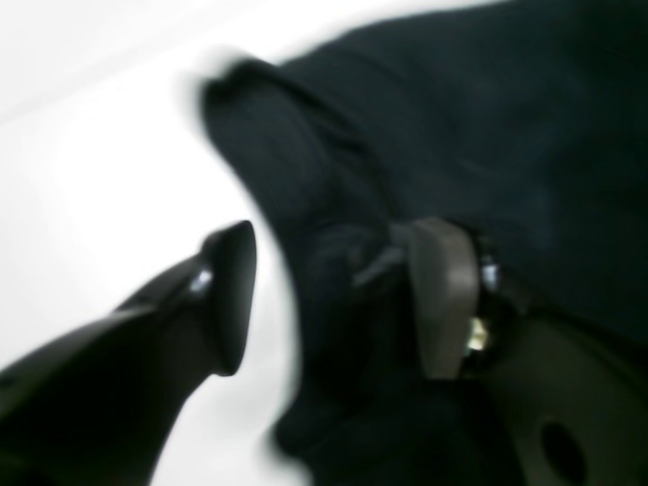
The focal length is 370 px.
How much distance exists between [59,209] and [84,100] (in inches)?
2.65

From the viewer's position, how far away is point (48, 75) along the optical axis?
0.201 metres

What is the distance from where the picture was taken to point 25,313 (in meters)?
0.262

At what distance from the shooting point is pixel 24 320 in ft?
0.863

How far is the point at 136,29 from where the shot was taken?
0.178 meters

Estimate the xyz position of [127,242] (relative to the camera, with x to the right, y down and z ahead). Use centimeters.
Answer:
(-10.7, 0.0, 20.5)

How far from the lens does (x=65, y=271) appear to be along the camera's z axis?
233 mm

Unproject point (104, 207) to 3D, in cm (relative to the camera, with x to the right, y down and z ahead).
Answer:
(-12.0, -1.9, 20.6)

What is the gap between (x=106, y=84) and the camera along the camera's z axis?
0.190 meters

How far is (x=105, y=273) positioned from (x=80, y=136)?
77mm

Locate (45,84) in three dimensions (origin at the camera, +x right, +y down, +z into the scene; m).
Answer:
(-0.150, -0.086, 0.203)

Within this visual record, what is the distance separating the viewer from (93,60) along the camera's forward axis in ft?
0.622

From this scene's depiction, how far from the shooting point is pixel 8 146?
226mm

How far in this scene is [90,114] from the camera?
19.6 centimetres
